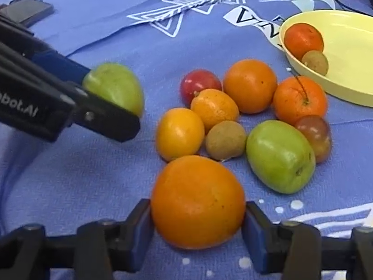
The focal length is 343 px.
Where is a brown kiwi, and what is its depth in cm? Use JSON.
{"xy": [225, 140], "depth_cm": 21.1}
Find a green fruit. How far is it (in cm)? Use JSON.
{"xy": [280, 155], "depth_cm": 18.3}
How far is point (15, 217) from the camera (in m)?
0.18
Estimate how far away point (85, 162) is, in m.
0.21
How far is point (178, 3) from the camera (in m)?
0.42
